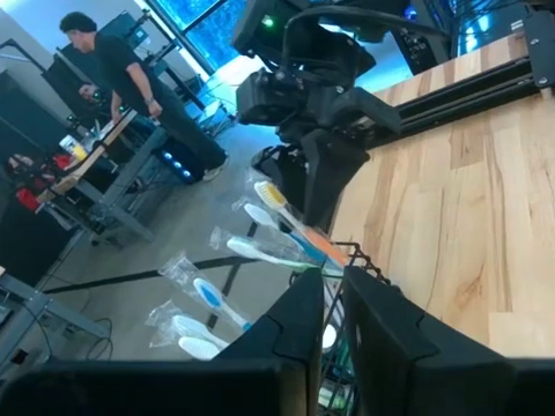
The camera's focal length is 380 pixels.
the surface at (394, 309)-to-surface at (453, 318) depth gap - 28.3 centimeters.
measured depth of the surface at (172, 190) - 401.0 centimeters.
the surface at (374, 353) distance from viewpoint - 7.5 centimeters.
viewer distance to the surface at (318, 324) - 7.2 centimeters.
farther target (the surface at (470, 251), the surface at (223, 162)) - The surface at (223, 162).
